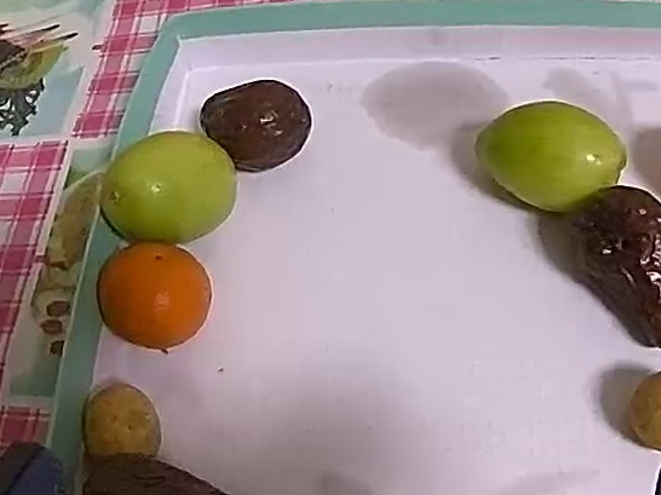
Q1. Imagine wiping the image blank with a sideways stroke beginning at the right border. Does the green fruit at (544,150) vanish ahead of the centre point? Format: JSON
A1. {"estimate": "yes"}

Q2. If air were blown at the green fruit at (544,150) from the outside inward toward the photo's middle, which way would the green fruit at (544,150) be pushed, right or left? Format: JSON
A2. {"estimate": "left"}

Q3. If x were measured leftward from the right edge, which of the dark wrinkled date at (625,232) and the image centre would have the higher x, the object or the centre? Format: JSON
A3. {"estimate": "the centre"}

